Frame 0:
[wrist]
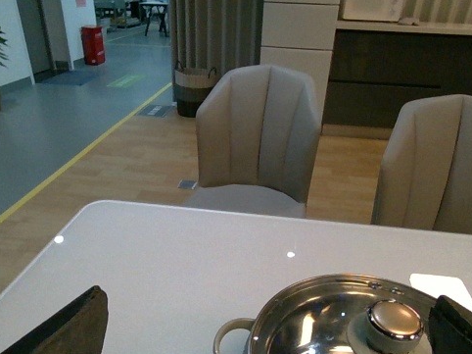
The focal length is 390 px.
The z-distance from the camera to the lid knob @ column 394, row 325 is 33.3 centimeters.
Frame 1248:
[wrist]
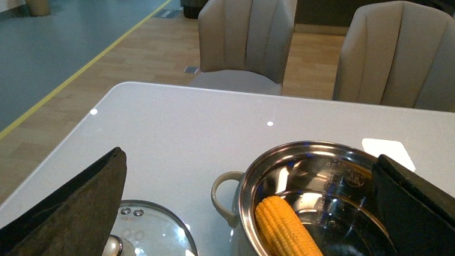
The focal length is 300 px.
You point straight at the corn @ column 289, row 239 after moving 7.0 centimeters right and 24.6 centimeters down.
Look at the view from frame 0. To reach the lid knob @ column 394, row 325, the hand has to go right.
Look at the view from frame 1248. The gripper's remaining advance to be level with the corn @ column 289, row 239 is 13.9 centimeters.
